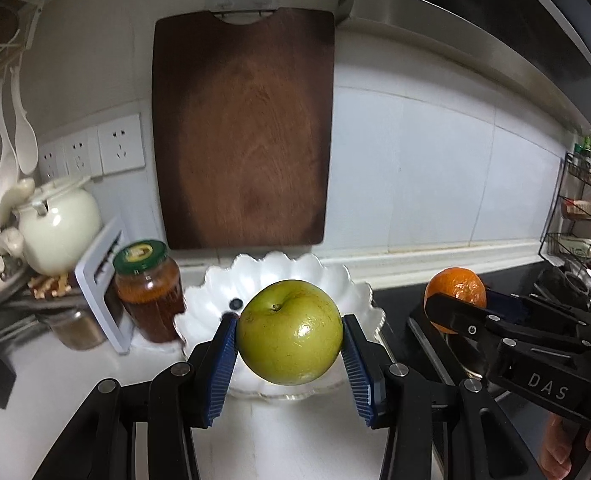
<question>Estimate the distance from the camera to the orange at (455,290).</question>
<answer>138 millimeters.</answer>
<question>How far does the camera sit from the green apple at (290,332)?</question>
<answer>93 millimeters.</answer>
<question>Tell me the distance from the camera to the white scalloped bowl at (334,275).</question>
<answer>434 millimeters.</answer>
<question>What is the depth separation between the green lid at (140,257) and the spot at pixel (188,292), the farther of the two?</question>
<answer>52 millimeters.</answer>
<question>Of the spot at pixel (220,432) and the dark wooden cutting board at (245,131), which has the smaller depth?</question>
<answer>The spot at pixel (220,432).</answer>
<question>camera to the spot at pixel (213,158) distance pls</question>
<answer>356 millimeters.</answer>
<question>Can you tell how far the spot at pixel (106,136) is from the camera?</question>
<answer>320 millimeters.</answer>
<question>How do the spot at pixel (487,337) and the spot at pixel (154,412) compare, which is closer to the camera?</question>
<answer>The spot at pixel (154,412).</answer>
